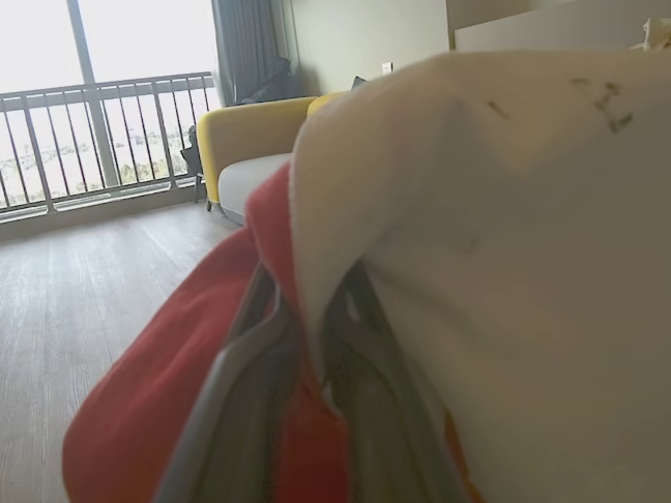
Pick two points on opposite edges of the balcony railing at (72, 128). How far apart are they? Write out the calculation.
Real size ≈ 69.2 cm
Edges: (67, 87), (81, 201)
Apparent size = √((81 - 67)² + (201 - 87)²) = 115 px
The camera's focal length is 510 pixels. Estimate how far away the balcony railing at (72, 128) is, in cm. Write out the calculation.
Distance from the camera = focal length × real size / apparent size = 510 × 69.2 / 115 = 306.9 cm
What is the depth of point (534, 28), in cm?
159.1
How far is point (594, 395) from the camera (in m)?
0.083
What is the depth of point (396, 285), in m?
0.084
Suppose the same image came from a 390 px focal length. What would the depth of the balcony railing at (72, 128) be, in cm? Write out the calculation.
Distance from the camera = focal length × real size / apparent size = 390 × 69.2 / 115 = 234.7 cm
